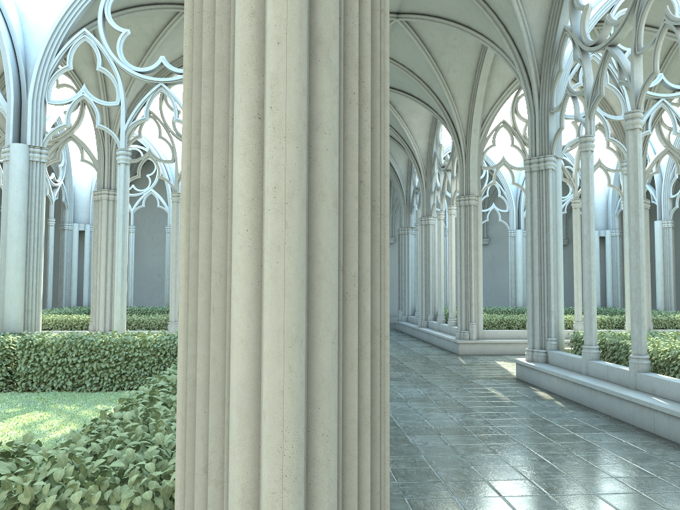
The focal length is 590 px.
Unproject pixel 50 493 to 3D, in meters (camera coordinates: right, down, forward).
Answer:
(-1.13, 0.93, 2.30)

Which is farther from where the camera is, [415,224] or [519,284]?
[519,284]

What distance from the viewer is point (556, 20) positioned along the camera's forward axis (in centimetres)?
1030

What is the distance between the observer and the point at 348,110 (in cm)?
192

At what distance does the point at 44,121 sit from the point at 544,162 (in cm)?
883

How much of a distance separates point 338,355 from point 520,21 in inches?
397

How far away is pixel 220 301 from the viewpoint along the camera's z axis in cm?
185

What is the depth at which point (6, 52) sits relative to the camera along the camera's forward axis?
10.0 metres

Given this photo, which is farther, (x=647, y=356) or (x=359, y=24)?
(x=647, y=356)

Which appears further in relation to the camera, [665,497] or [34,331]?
[34,331]

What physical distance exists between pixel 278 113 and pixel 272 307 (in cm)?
56

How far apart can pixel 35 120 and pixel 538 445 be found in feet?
30.5

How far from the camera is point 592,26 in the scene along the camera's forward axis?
11.0 metres

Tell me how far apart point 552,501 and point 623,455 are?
1.76 m

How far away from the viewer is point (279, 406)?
1661mm

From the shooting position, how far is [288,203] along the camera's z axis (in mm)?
1695

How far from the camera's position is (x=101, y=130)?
14.6 m

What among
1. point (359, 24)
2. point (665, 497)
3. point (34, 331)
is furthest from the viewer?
point (34, 331)

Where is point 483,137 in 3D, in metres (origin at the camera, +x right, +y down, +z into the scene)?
(3.81, -3.12, 15.59)

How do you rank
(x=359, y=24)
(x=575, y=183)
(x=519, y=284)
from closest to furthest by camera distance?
1. (x=359, y=24)
2. (x=575, y=183)
3. (x=519, y=284)

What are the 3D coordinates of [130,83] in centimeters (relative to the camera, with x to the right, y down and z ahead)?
(-505, -413, 1418)

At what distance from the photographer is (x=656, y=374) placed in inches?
297

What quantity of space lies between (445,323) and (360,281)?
17.4 metres
